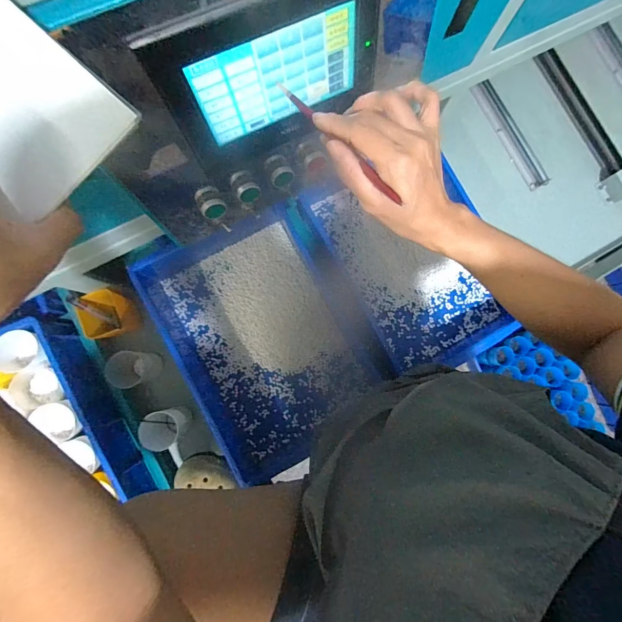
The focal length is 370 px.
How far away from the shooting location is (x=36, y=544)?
0.210 meters

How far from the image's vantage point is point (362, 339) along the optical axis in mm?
698

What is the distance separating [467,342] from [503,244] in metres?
0.424

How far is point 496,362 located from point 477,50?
0.882m

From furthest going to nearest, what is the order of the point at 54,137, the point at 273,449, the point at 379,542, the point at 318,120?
the point at 273,449
the point at 318,120
the point at 379,542
the point at 54,137

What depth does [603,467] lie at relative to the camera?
0.180 meters

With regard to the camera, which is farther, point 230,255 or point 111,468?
point 230,255

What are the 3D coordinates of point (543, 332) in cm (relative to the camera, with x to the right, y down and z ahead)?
(22.7, 2.1, 33.8)

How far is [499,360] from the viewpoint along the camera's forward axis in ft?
3.618

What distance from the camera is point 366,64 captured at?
35.0 centimetres

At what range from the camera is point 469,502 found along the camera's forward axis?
23.6cm

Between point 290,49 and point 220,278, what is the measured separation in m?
0.454

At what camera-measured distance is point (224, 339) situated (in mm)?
699

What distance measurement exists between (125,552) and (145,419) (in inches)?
17.09

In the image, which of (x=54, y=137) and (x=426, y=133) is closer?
(x=54, y=137)

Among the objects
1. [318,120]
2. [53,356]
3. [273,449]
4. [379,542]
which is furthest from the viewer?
[273,449]

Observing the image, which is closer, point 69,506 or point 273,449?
point 69,506

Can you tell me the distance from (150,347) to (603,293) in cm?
72.8

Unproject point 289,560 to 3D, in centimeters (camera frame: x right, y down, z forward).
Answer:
(-2.0, 25.6, 39.2)

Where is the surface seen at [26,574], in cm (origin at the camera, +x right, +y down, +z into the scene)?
(-14.5, 13.5, 20.9)

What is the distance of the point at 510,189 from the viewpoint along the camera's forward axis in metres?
0.775

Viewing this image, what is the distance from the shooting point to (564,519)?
0.182 metres

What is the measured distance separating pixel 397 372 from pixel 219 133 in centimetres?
50.8
